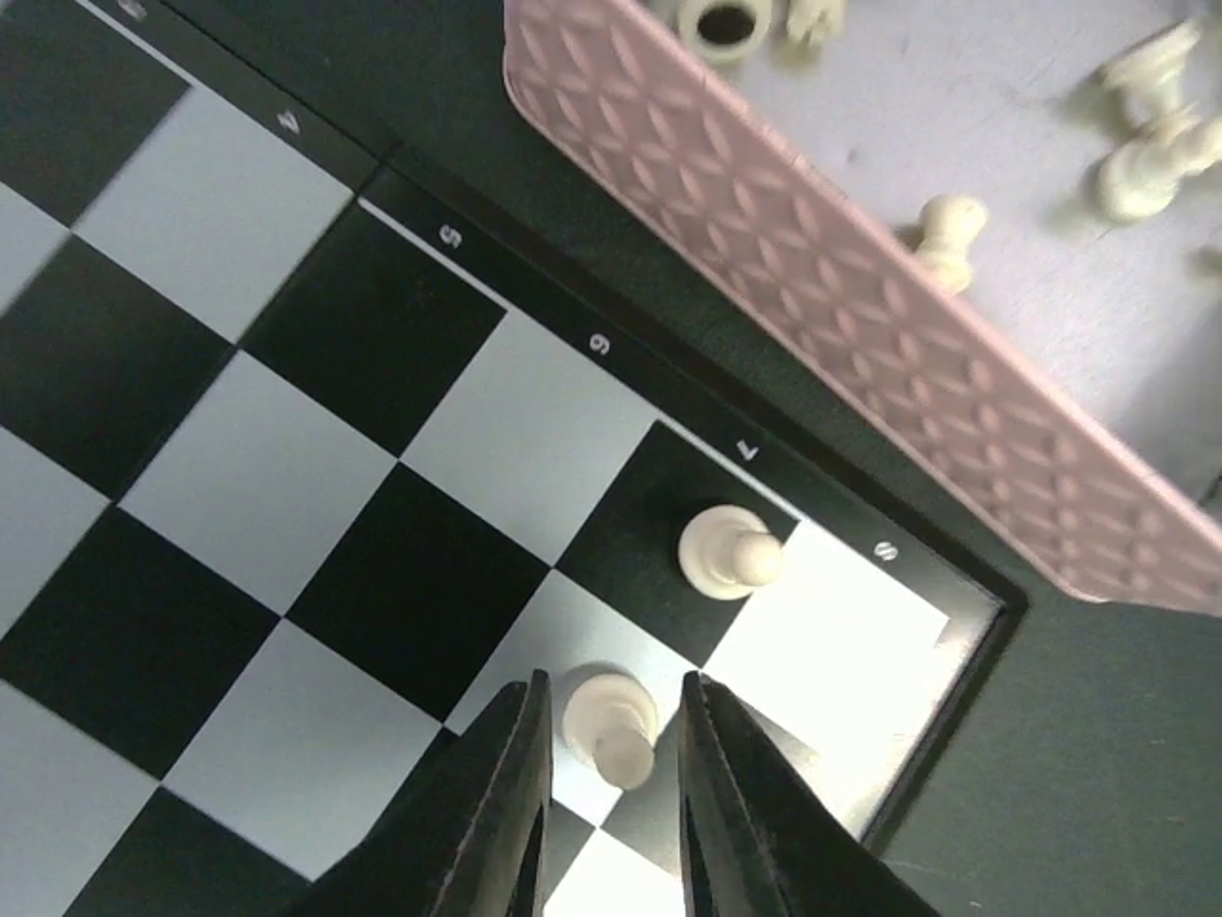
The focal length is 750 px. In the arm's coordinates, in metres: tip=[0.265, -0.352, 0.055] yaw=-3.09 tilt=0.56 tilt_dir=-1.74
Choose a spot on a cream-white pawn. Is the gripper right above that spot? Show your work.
Cream-white pawn: pixel (732, 554)
Spot straight below the gripper: (596, 679)
Offset right in the picture ≈ 0.018 m
Offset up in the picture ≈ 0.021 m
Picture right, in the arm's axes = (cos(yaw), sin(yaw)) = (cos(-3.09), sin(-3.09)) = (-0.999, -0.052)
Picture up, in the arm's axes = (-sin(yaw), cos(yaw)) = (0.052, -0.999)
Move = offset right * picture right + offset up * picture up = 0.018 * (-0.999, -0.052) + 0.021 * (0.052, -0.999) = (-0.017, -0.022) m
New position = tip + move = (0.265, -0.352) + (-0.017, -0.022) = (0.248, -0.374) m
Length of the move = sqrt((-0.017)^2 + (-0.022)^2) = 0.028 m
Lined up (within 0.02 m)? 0.028 >= 0.02, so no
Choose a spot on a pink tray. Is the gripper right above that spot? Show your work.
Pink tray: pixel (600, 77)
Spot straight below the gripper: (596, 679)
Offset right in the picture ≈ -0.002 m
Offset up in the picture ≈ 0.094 m
Picture right, in the arm's axes = (cos(yaw), sin(yaw)) = (cos(-3.09), sin(-3.09)) = (-0.999, -0.052)
Picture up, in the arm's axes = (-sin(yaw), cos(yaw)) = (0.052, -0.999)
Move = offset right * picture right + offset up * picture up = -0.002 * (-0.999, -0.052) + 0.094 * (0.052, -0.999) = (0.007, -0.094) m
New position = tip + move = (0.265, -0.352) + (0.007, -0.094) = (0.272, -0.446) m
Length of the move = sqrt(0.007^2 + (-0.094)^2) = 0.094 m
Lined up (within 0.02 m)? 0.094 >= 0.02, so no
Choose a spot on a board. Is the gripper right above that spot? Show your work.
Board: pixel (350, 463)
Spot straight below the gripper: (596, 679)
Offset right in the picture ≈ -0.041 m
Offset up in the picture ≈ 0.035 m
Picture right, in the arm's axes = (cos(yaw), sin(yaw)) = (cos(-3.09), sin(-3.09)) = (-0.999, -0.052)
Picture up, in the arm's axes = (-sin(yaw), cos(yaw)) = (0.052, -0.999)
Move = offset right * picture right + offset up * picture up = -0.041 * (-0.999, -0.052) + 0.035 * (0.052, -0.999) = (0.043, -0.033) m
New position = tip + move = (0.265, -0.352) + (0.043, -0.033) = (0.308, -0.385) m
Length of the move = sqrt(0.043^2 + (-0.033)^2) = 0.054 m
Lined up (within 0.02 m)? 0.054 >= 0.02, so no
